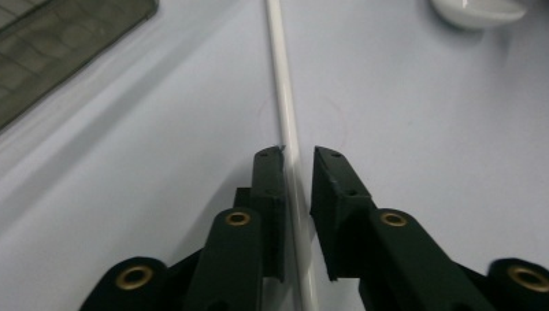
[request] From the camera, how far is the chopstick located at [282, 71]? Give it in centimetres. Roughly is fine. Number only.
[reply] 14
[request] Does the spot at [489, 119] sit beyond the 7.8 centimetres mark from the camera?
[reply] yes
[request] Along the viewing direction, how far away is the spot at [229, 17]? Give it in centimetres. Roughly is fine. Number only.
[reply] 16
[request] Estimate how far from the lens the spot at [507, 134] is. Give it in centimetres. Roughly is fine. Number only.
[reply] 14
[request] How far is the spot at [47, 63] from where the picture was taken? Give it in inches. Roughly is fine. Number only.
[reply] 4
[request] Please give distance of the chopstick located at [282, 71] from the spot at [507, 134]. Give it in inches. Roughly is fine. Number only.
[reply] 4
